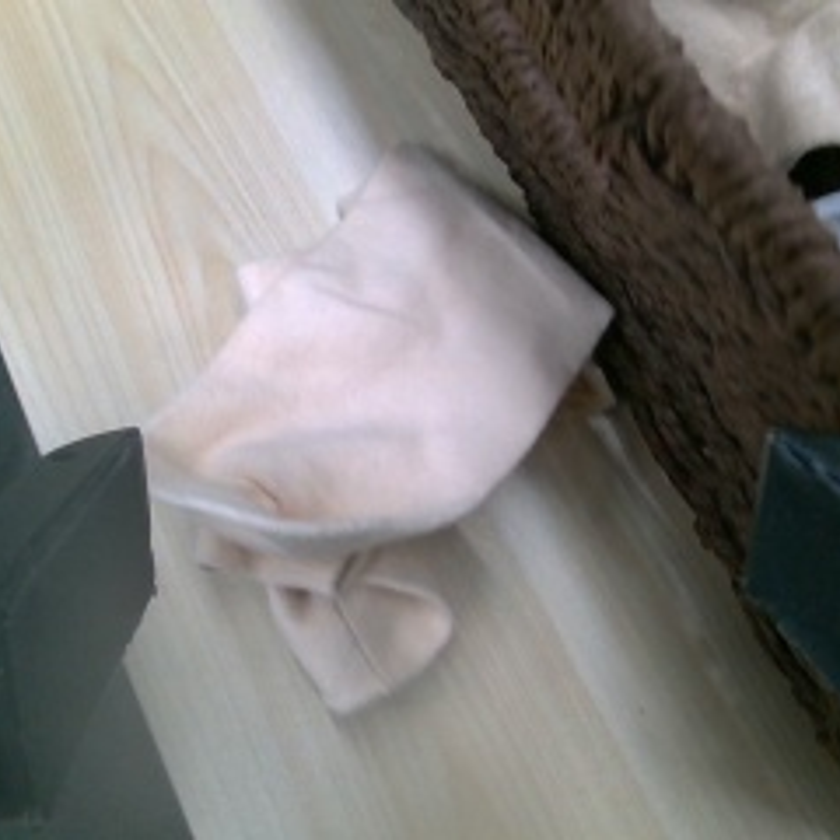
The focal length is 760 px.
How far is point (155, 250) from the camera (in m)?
0.234
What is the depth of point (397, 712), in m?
0.196
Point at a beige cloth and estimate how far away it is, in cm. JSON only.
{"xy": [362, 411], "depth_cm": 18.6}
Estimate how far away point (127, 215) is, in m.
0.238
